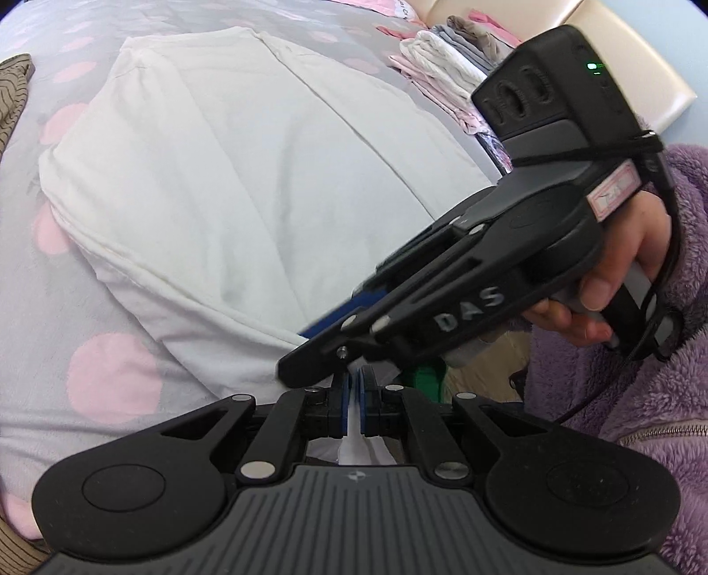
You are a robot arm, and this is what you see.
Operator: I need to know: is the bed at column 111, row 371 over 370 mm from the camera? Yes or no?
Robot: No
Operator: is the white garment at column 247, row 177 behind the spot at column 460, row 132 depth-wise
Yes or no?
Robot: No
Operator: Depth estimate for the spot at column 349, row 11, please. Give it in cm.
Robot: 80.9 cm
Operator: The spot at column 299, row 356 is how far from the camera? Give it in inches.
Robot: 5.4 in
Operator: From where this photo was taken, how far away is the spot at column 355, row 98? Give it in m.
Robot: 0.479 m
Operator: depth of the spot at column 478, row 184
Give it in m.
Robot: 0.495 m
